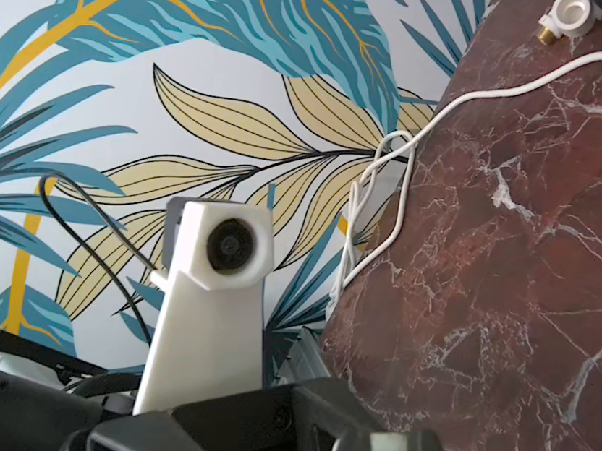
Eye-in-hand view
Question: The spot at pixel (422, 342) or the spot at pixel (454, 18), which one's closer? Answer in a sentence.
Answer: I'd say the spot at pixel (422, 342).

Question: I want to know how far the spot at pixel (598, 269) is from the camera. [metres] Tell me briefly.
Answer: Somewhere near 0.317 m.

Question: How much distance separates the camera from the spot at pixel (462, 3)? [metres] Tell me briefly.
Answer: Close to 0.694 m.

Question: Find the depth of the spot at pixel (163, 66). [metres] Tell me briefly.
Answer: 0.629 m.

Question: Compare the depth of the spot at pixel (490, 13) and the spot at pixel (480, 220); which is closer to the camera? Tell me briefly.
Answer: The spot at pixel (480, 220), it seems.

